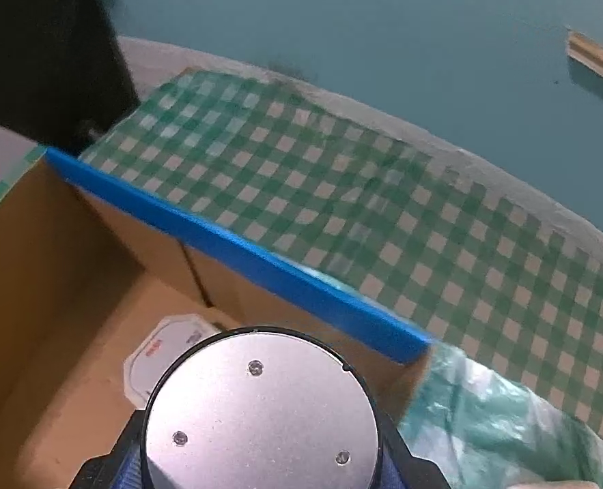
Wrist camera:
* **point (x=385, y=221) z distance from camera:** 69.6cm.
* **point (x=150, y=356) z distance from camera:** 23.3cm.
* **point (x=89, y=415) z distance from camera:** 23.1cm.
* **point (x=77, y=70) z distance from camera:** 93.2cm.
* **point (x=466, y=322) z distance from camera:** 63.0cm.
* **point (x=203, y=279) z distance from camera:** 23.3cm.
